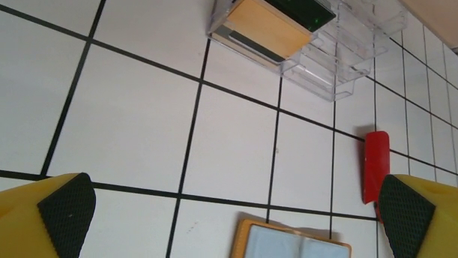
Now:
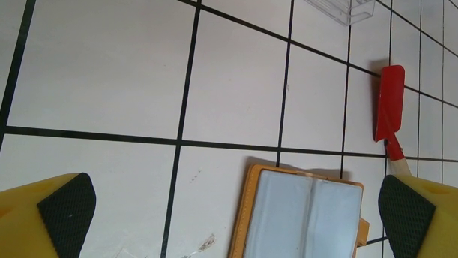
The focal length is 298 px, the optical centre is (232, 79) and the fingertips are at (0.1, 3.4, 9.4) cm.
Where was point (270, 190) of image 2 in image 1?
[258, 245]
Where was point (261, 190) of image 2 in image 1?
[251, 244]
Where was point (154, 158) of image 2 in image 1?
[156, 209]
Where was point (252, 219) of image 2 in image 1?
out of view
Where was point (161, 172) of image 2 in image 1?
[161, 223]
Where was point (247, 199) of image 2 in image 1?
[237, 252]
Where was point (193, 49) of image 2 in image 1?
[195, 115]
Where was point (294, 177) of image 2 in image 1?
[282, 234]
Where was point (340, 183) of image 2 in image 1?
[328, 243]
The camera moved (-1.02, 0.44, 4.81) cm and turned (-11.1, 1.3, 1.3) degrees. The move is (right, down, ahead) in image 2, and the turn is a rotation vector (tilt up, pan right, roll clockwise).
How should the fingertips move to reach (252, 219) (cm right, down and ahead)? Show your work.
In image 1: out of view, so can't triangulate
Estimated depth ≈ 23.0 cm
Right of the camera = (x - centre x) · depth / focal length = (252 - 232) · 23.0 / 298 = 1.5 cm
Down from the camera = (y - centre y) · depth / focal length = (219 - 79) · 23.0 / 298 = 10.8 cm
Offset = (right, down, depth) - fingertips = (1.5, 10.8, 23.0) - (0.1, 3.4, 9.4) = (1.4, 7.4, 13.6) cm
Would the fingertips close on that exact spot? no
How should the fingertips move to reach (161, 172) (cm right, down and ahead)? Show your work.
In image 1: (161, 223)
Lens distortion: small, but the shift is too small to rely on once the turn is undone
Estimated depth ≈ 19.6 cm
Right of the camera = (x - centre x) · depth / focal length = (161 - 232) · 19.6 / 298 = -4.7 cm
Down from the camera = (y - centre y) · depth / focal length = (172 - 79) · 19.6 / 298 = 6.1 cm
Offset = (right, down, depth) - fingertips = (-4.7, 6.1, 19.6) - (0.1, 3.4, 9.4) = (-4.8, 2.7, 10.2) cm
Would the fingertips close on that exact spot? no
